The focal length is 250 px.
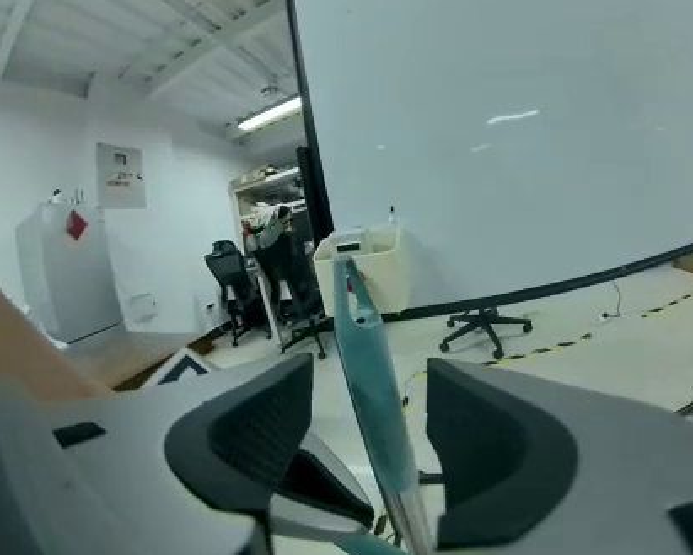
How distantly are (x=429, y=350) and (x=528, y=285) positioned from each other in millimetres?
1558

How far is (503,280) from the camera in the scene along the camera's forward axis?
36.1 centimetres

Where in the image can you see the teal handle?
(373, 397)

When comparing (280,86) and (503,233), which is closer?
(503,233)

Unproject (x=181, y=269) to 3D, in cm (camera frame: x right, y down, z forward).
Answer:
(-172.1, -4.0, 244.4)

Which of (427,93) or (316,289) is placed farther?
(316,289)

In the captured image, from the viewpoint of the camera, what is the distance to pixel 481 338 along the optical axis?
5.612 ft

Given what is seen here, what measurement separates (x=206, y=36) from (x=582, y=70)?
2.517m

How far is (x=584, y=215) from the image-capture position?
0.292 meters

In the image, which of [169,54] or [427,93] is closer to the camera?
[427,93]

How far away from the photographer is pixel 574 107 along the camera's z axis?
0.249 metres

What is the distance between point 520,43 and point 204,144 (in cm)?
351.5

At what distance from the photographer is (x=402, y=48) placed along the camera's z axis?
12.09 inches

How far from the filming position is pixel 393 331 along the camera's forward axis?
2.253 meters

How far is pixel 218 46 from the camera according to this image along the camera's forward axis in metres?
1.461

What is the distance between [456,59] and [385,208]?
27.3cm

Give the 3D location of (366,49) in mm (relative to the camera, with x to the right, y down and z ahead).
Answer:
(28, -382, 325)

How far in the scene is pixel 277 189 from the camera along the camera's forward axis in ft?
11.468
